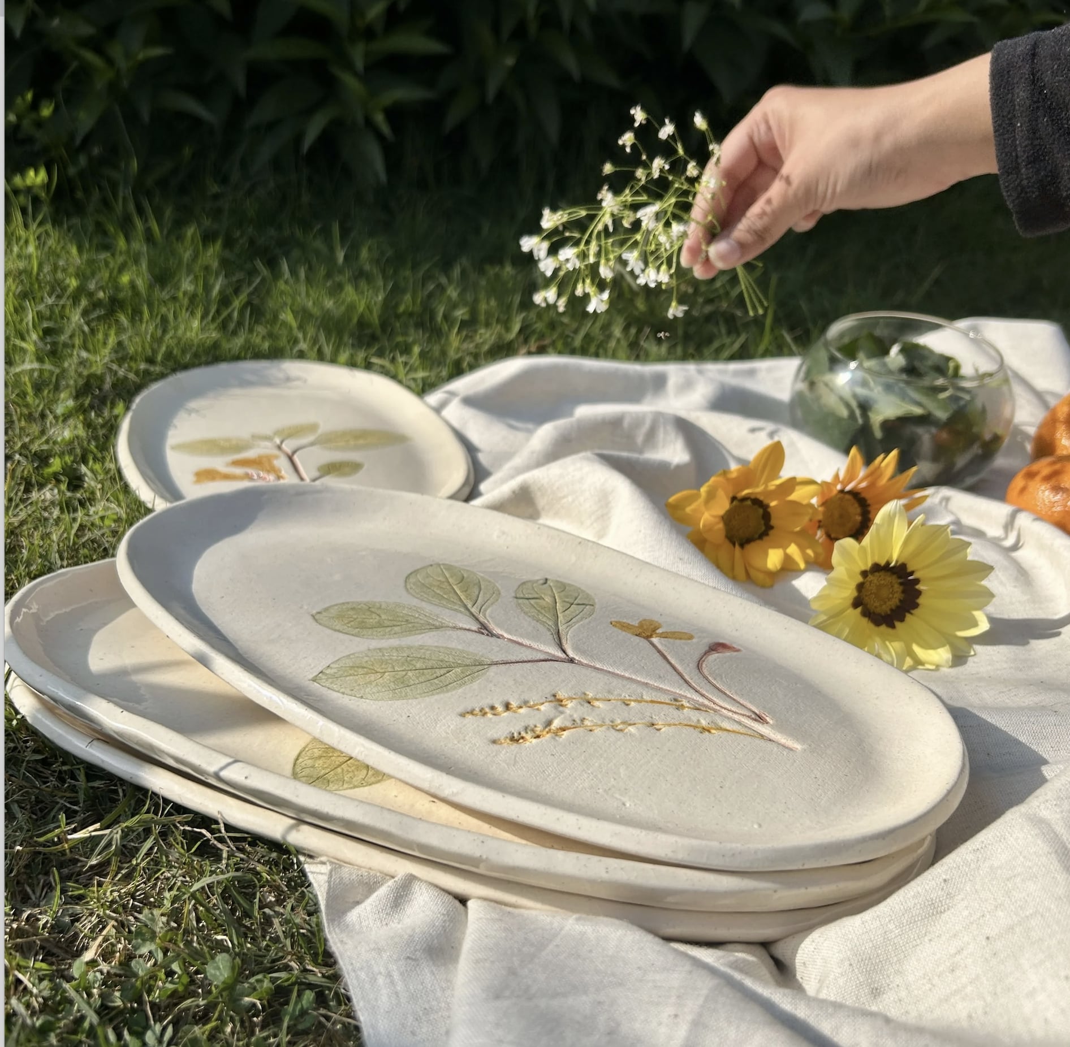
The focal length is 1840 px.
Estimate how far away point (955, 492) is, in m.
0.894
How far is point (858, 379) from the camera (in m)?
0.900
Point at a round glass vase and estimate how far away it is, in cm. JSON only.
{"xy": [905, 394], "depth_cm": 88.7}
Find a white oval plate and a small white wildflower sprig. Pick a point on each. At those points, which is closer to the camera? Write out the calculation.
White oval plate: at (522, 664), depth ~ 70.6 cm
Small white wildflower sprig: at (629, 228), depth ~ 94.5 cm
Depths: 70.6 < 94.5
Answer: white oval plate
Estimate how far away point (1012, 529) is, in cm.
87.2
